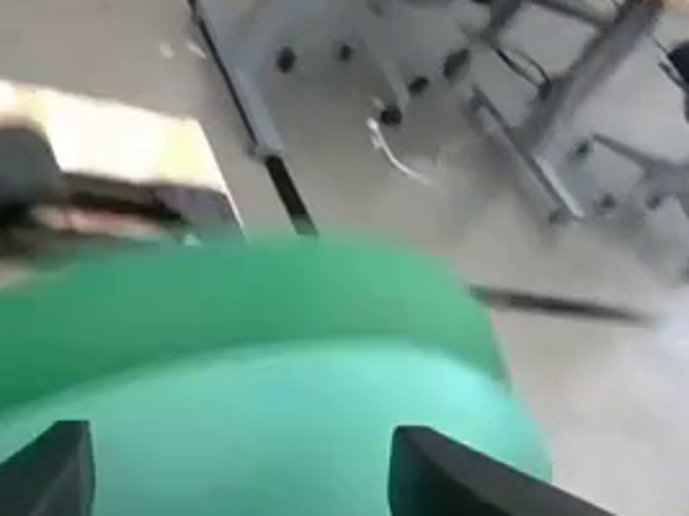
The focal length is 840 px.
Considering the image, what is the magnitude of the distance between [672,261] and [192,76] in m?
1.868

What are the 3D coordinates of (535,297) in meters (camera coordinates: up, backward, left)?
(-0.122, -2.594, -0.533)

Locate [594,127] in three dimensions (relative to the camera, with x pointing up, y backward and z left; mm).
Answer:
(492, -3514, -925)

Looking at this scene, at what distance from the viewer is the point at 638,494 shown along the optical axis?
2163mm

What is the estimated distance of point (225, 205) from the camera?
58.4 cm

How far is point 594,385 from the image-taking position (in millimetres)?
2416

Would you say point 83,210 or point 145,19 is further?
point 145,19

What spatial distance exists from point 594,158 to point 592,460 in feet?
5.507

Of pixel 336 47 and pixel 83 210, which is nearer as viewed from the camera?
pixel 83 210

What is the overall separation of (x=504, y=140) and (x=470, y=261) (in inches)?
32.89

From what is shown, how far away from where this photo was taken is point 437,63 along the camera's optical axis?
3.369 metres

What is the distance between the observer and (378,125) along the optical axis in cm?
287.3

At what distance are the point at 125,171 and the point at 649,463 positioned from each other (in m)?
2.010

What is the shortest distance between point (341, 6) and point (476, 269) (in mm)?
949

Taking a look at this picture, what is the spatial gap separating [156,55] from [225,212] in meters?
2.011

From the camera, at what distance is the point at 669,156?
11.726 feet

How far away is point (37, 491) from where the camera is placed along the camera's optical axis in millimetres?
76

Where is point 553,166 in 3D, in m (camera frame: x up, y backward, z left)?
(0.325, -3.286, -0.728)

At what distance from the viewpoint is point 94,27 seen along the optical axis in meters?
2.386

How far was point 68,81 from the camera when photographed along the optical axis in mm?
2131
